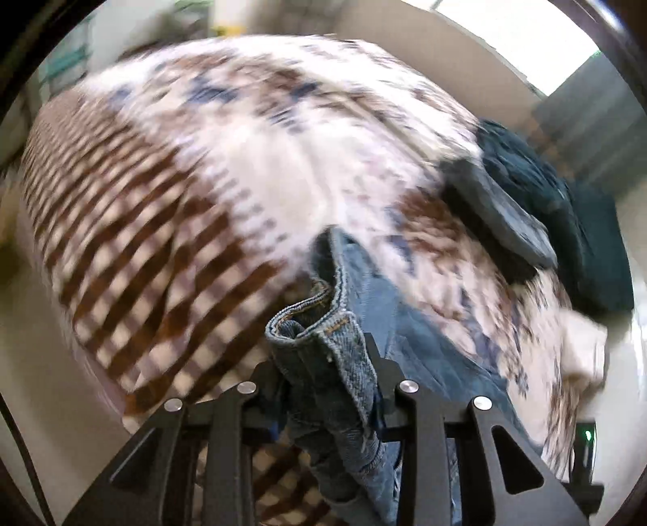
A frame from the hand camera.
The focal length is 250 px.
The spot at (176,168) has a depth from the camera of 12.1 in.
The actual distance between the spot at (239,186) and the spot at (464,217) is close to 20.0 in.
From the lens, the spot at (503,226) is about 17.4 in away.
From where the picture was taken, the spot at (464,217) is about 21.0 in away.
